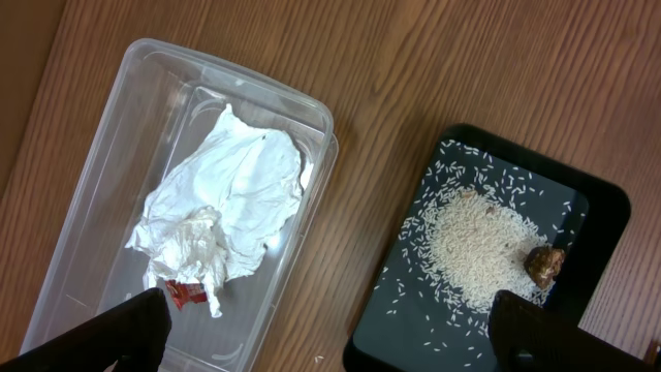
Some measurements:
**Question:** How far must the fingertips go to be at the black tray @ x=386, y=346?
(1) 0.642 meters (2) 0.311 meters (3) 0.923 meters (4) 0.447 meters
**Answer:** 2

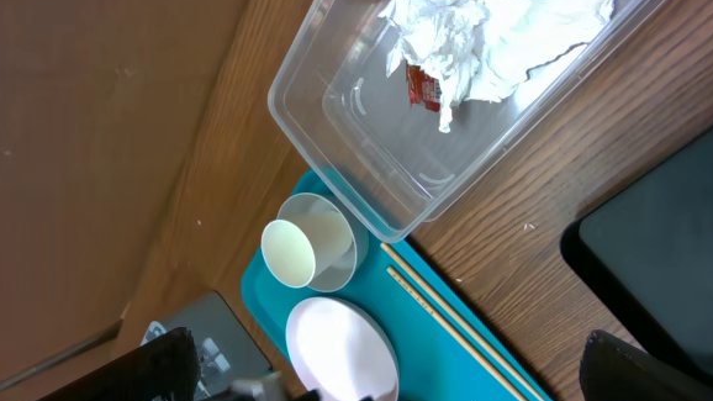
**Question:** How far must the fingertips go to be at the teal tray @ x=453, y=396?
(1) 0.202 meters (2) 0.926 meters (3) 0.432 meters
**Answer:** 3

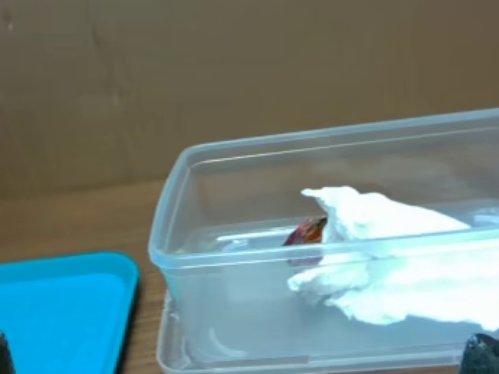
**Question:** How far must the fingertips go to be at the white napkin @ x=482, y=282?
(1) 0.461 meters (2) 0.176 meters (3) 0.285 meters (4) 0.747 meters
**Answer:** 3

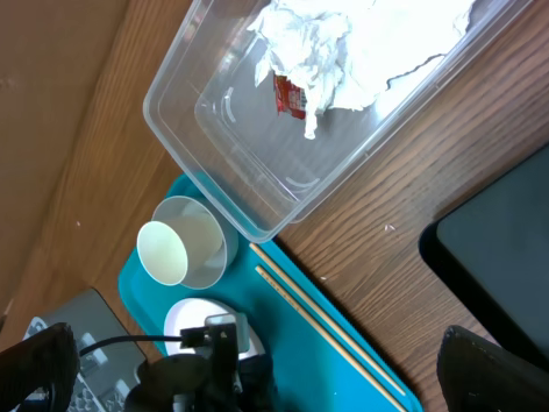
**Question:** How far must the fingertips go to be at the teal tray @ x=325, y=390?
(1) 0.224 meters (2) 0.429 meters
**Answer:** 2

